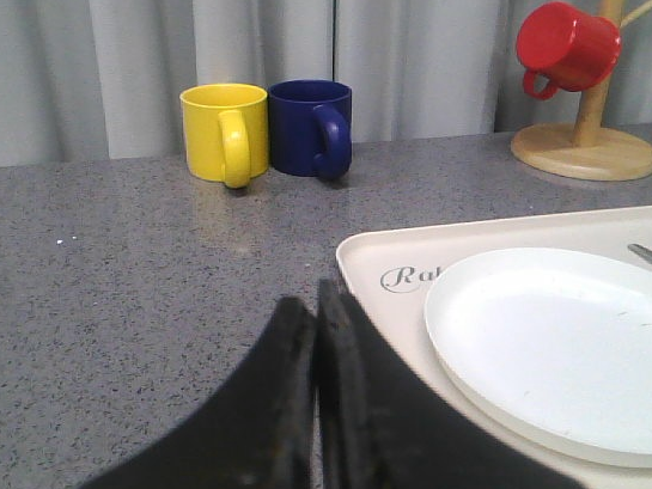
Between the point at (178,170) and the point at (463,220), the one lying at greater depth is the point at (178,170).
In the comparison between the point at (84,414) and the point at (270,325), the closer to the camera is the point at (270,325).
The point at (565,330) lies at roughly 38.8 centimetres from the camera.
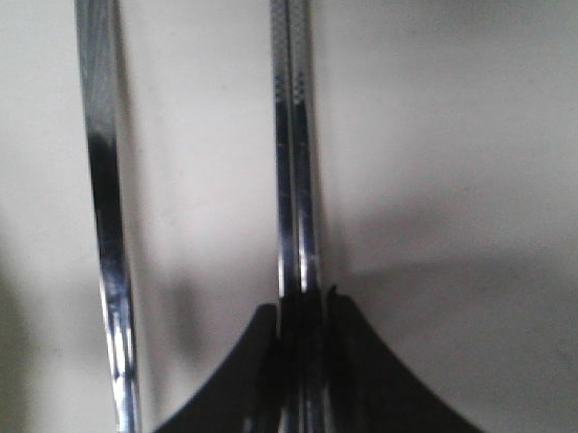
The point at (108,287) lies at roughly 13.1 centimetres from the camera.
